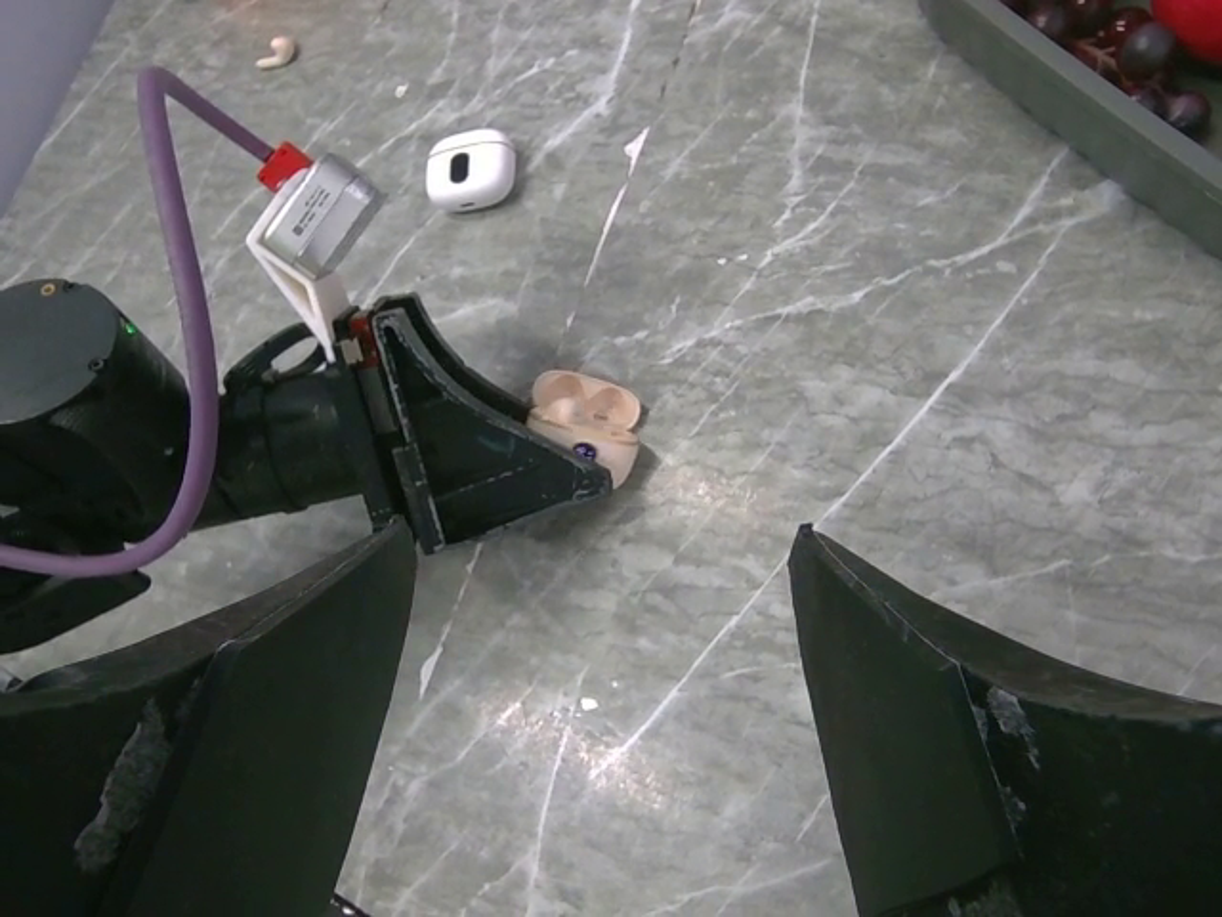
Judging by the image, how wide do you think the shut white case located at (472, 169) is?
approximately 0.053 metres
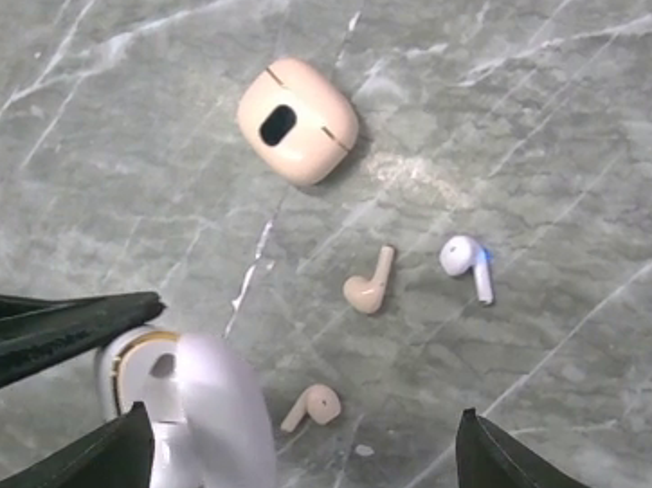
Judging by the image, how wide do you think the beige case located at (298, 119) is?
approximately 0.054 metres
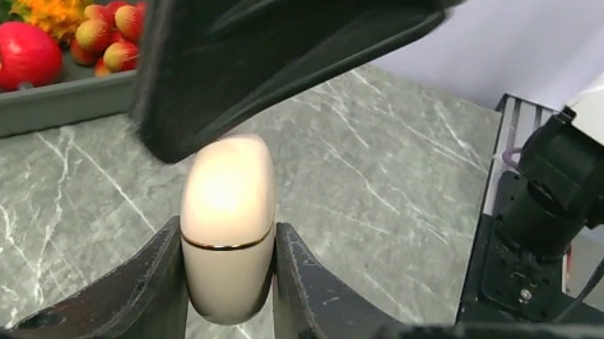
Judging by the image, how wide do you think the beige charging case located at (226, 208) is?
approximately 0.023 metres
